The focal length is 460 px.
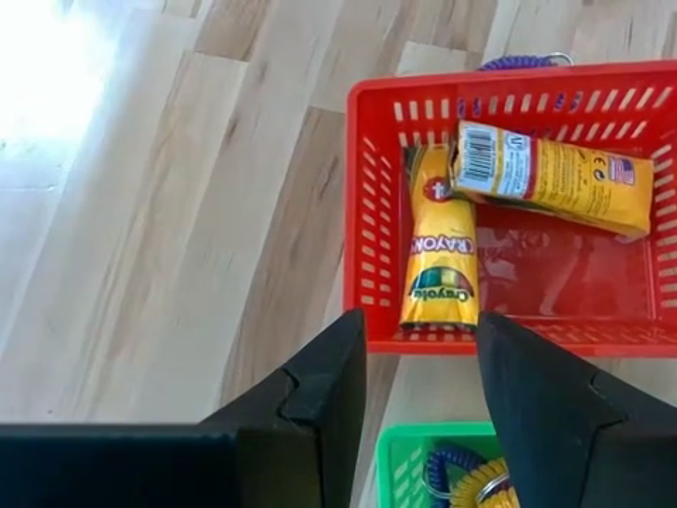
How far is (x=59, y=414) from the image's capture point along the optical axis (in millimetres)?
266

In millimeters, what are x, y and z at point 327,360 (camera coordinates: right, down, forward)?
(-2, 18, 79)

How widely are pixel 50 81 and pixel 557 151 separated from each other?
1.011ft

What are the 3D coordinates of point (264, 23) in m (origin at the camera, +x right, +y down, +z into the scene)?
(-0.043, -0.137, 0.277)

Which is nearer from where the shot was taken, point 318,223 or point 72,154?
point 318,223

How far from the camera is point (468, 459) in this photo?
0.196 meters

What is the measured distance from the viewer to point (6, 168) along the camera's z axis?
0.991 feet

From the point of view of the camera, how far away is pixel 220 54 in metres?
0.280

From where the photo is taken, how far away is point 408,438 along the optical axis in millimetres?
176

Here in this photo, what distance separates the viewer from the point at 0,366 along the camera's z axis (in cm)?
27.9

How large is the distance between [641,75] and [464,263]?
0.102m

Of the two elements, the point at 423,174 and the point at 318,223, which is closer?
the point at 423,174

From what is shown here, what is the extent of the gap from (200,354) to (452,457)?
0.459 ft

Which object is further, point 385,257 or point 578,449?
point 385,257

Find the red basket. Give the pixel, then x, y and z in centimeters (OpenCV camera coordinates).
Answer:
(559, 275), at (10.7, 1.1, 21.3)

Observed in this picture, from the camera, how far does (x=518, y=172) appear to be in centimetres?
19.0

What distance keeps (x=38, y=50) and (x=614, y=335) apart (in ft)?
1.222

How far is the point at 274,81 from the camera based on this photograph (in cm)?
26.9
